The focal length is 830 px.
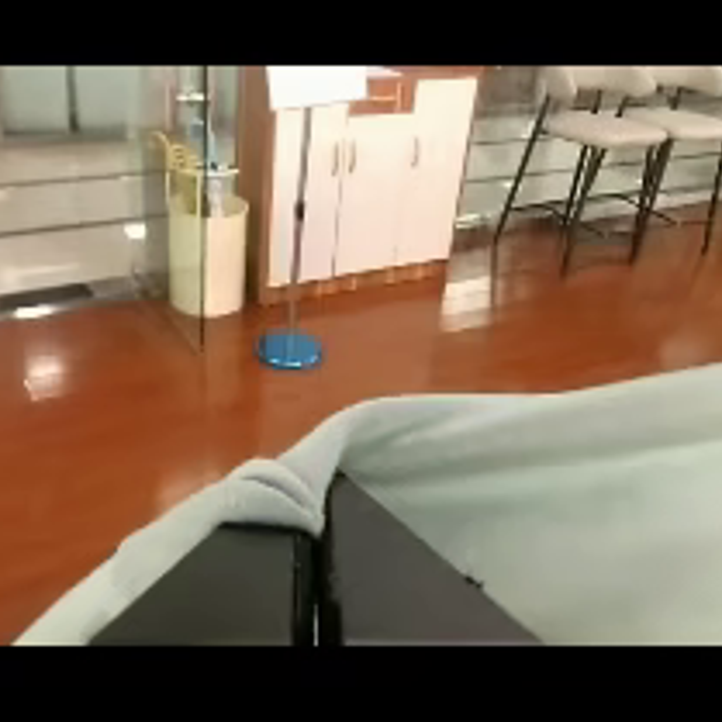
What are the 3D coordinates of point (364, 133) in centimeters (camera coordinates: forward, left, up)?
(337.0, -1.4, 92.3)

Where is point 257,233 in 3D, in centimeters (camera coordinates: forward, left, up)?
(339.3, 42.4, 52.4)

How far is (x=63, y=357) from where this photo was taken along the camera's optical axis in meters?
3.040

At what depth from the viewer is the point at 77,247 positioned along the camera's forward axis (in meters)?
3.446

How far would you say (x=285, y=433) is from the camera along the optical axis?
9.011 feet

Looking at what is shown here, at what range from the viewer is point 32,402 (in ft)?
9.063

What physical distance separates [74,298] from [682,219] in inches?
138.00

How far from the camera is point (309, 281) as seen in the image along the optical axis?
361.5 centimetres

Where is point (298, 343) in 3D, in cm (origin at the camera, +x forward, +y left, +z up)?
(328.0, 24.6, 6.8)

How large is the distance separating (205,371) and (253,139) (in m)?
0.928

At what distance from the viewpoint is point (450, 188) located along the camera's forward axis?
3.788 meters

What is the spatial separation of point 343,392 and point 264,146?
99.7cm

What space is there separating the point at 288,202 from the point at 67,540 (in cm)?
166.2

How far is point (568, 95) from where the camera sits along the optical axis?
4.027 m

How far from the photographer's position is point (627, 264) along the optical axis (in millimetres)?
4361

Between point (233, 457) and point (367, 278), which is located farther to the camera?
point (367, 278)

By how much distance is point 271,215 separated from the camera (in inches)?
130.45

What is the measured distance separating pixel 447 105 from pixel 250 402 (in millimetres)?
1575

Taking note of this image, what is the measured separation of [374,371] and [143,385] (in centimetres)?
85.9

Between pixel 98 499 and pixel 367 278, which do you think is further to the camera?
pixel 367 278

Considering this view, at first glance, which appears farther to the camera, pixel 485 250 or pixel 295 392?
pixel 485 250
